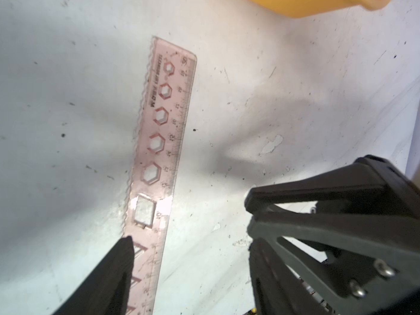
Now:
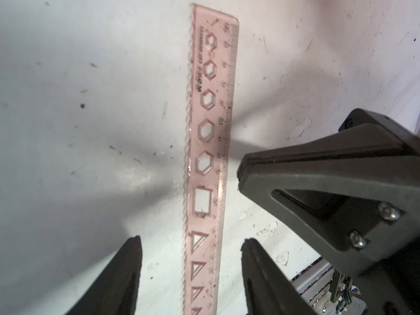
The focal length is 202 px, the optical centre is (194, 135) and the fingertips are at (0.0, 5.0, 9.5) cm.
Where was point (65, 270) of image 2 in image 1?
[48, 269]
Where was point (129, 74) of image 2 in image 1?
[101, 107]
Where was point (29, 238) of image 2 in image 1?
[19, 241]
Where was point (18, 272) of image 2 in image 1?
[9, 269]
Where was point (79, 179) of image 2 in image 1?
[60, 193]
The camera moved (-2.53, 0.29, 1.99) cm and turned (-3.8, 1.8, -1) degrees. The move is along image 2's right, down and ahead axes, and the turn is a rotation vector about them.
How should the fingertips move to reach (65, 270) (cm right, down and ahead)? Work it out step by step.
Match in image 1: (48, 269)
Lens distortion: small
Without the rotation = (48, 269) rotated by (3.8, -1.8, 1) degrees = (42, 251)
Parallax in x = 42 - 65 = -23 px
Pixels from centre = 42 - 194 = -152 px
Depth = (focal length * move right - pixels from centre * move ahead) / parallax = (202 * (-2.53) - (-152) * 1.99) / (-23) = (-511.06 - (-302.48)) / (-23) = -208.58 / (-23) = 9.1 cm
Right of the camera: about -5.9 cm
Down from the camera: about 5.7 cm
Offset = (right, down, depth) - fingertips = (-5.9, 5.7, 9.1) - (0.0, 5.0, 9.5) = (-5.9, 0.7, -0.4) cm
If I closed now, would that point be between the fingertips? no
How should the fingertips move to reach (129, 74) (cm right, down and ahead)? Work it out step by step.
Match in image 1: (101, 107)
Lens distortion: small
Without the rotation = (101, 107) rotated by (3.8, -1.8, 1) degrees = (93, 91)
Parallax in x = 93 - 129 = -36 px
Pixels from centre = 93 - 194 = -101 px
Depth = (focal length * move right - pixels from centre * move ahead) / parallax = (202 * (-2.53) - (-101) * 1.99) / (-36) = (-511.06 - (-200.99)) / (-36) = -310.07 / (-36) = 8.6 cm
Right of the camera = (x - centre x) * depth / focal length = (129 - 194) * 8.6 / 202 = -2.8 cm
Down from the camera = (y - centre y) * depth / focal length = (74 - 135) * 8.6 / 202 = -2.6 cm
Offset = (right, down, depth) - fingertips = (-2.8, -2.6, 8.6) - (0.0, 5.0, 9.5) = (-2.8, -7.6, -0.9) cm
If I closed now, would that point be between the fingertips? no
